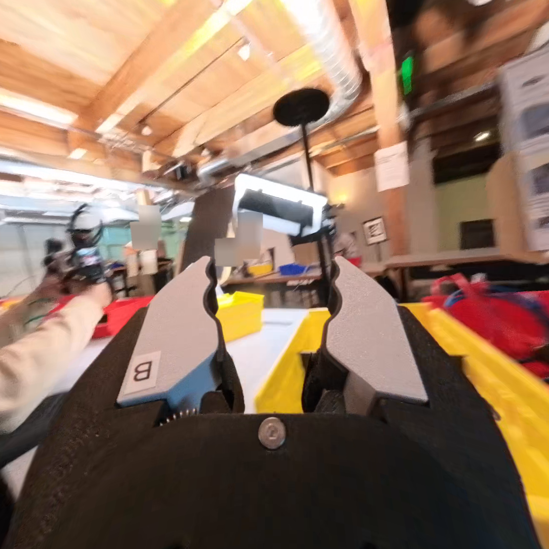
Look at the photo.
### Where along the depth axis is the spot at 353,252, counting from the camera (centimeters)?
267.7 centimeters

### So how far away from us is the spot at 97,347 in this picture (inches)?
30.1 inches

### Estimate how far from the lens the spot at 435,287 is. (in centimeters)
44.7 centimeters

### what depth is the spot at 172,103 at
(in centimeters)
352.9 centimeters

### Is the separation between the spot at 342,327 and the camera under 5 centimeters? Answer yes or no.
no

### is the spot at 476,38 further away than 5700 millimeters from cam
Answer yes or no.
no

